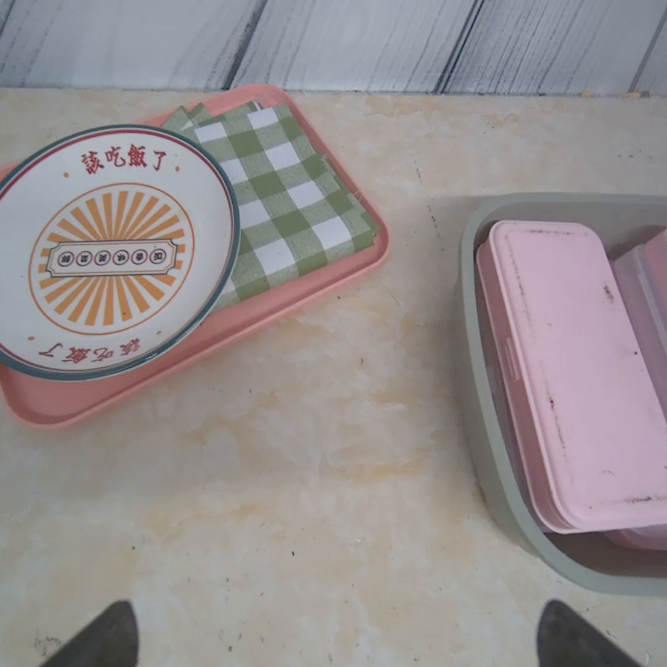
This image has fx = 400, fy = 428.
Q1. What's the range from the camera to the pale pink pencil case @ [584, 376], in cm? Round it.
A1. I'd estimate 25cm.

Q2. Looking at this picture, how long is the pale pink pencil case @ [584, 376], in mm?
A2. That's around 196mm.

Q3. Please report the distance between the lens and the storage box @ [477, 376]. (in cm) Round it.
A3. Somewhere near 24cm.

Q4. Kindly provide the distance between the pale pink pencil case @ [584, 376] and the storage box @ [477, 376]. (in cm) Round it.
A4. Looks like 7cm.

